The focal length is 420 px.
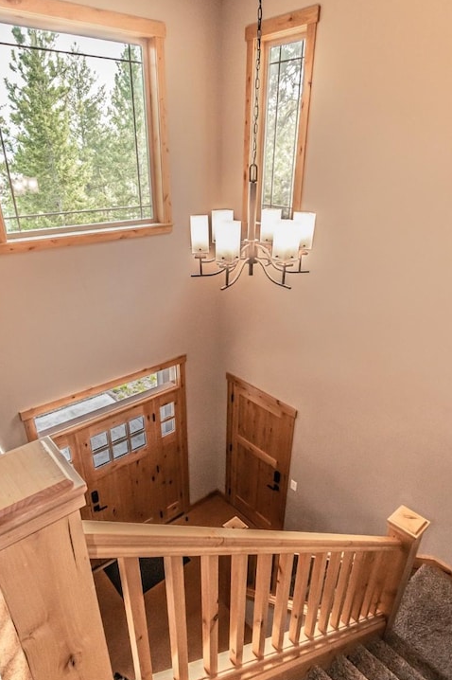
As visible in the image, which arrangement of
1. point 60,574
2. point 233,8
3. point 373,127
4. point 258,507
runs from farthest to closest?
point 258,507 > point 233,8 > point 373,127 > point 60,574

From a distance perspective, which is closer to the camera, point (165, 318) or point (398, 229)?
point (398, 229)

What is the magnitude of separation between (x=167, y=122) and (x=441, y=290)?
2.61m

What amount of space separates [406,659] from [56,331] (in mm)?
3425

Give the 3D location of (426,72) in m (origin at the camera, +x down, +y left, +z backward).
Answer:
(-1.64, -1.23, -2.65)

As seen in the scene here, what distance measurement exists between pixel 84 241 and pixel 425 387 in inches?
115

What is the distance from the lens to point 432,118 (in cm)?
269

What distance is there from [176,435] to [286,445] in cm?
129

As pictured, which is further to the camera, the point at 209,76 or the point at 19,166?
the point at 209,76

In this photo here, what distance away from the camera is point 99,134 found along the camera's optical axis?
346cm

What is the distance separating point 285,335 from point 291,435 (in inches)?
41.6

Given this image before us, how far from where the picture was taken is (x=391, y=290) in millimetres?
3148

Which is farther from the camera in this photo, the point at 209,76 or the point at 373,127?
the point at 209,76

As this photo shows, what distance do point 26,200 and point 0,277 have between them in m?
0.64

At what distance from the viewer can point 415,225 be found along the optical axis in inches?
115

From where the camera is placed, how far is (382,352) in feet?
10.9

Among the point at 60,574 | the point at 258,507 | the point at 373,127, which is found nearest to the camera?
the point at 60,574

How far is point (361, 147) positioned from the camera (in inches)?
121

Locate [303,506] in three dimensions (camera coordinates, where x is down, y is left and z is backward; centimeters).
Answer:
(178, -82, -443)

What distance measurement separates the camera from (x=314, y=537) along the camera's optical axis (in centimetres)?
158

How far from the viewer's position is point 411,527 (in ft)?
7.49

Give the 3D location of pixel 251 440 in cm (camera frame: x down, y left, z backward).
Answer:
(118, -28, -481)

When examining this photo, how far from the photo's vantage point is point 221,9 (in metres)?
3.67
